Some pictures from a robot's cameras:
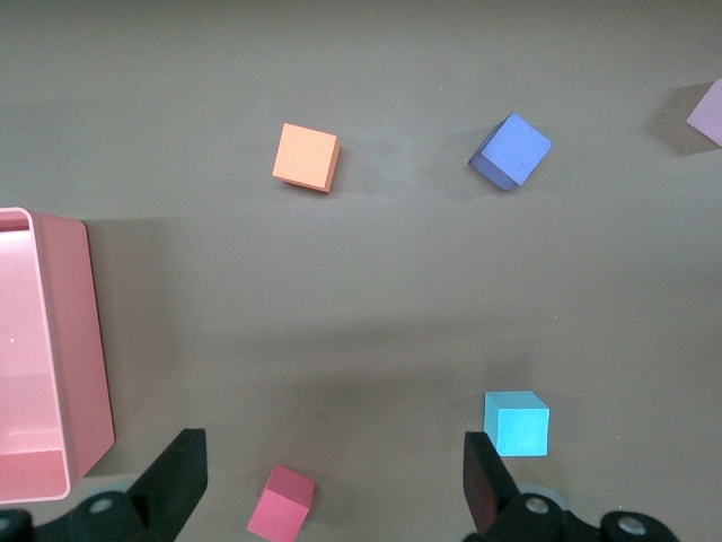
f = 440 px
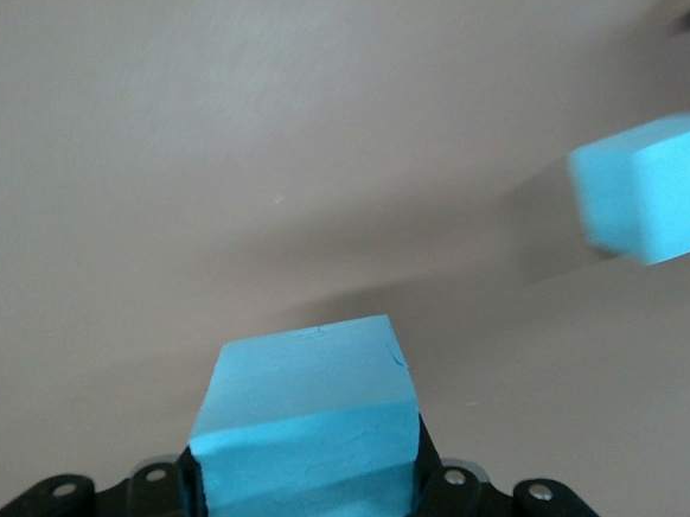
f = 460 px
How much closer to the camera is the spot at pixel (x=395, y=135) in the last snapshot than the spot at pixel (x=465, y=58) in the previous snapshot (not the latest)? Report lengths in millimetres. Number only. 271
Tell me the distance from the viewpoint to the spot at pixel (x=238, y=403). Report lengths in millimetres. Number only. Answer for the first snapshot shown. 573
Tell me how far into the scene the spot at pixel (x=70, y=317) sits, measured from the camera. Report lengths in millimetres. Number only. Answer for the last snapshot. 278
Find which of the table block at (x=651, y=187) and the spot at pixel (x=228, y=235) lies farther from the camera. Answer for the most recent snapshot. spot at pixel (x=228, y=235)
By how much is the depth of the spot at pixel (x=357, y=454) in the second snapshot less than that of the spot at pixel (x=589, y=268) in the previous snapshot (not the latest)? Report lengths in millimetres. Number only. 427
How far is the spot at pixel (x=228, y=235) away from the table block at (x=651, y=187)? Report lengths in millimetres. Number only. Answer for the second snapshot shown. 225
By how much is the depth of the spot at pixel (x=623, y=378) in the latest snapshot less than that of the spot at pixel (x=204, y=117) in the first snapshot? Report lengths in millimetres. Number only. 227
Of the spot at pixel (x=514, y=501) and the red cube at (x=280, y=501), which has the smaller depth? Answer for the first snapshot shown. spot at pixel (x=514, y=501)
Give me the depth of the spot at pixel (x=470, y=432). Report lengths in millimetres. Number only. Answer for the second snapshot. 315
